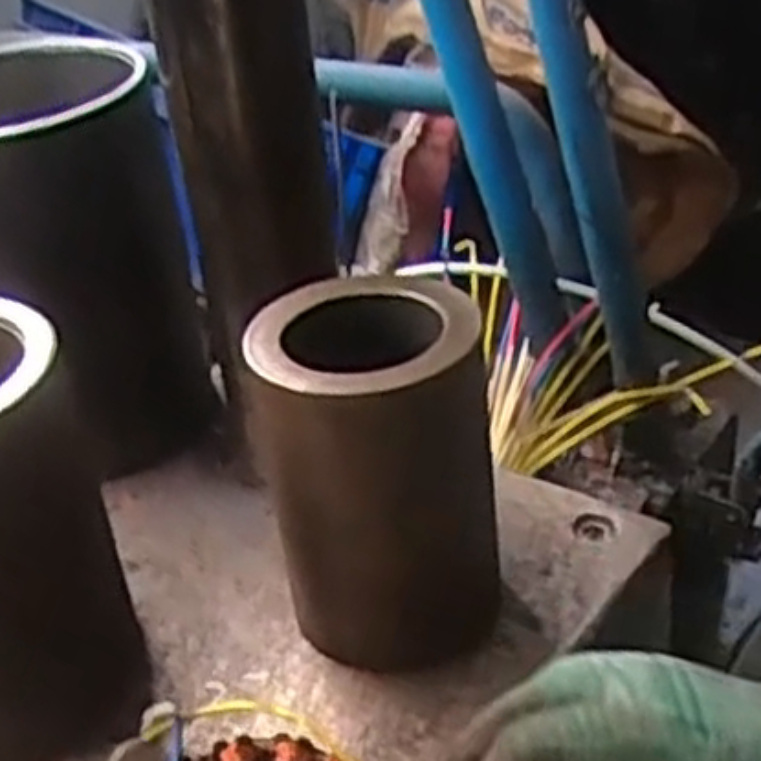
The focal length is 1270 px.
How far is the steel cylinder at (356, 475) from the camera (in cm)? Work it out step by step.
Edge pixels: (356, 275), (394, 674)
True size ~ 16.1 cm
Size in the image = sqrt((394 - 356)**2 + (674 - 275)**2) = 401 px
Distance = focal length * true size / size in the image = 1270 * 16.1 / 401 = 51.0 cm
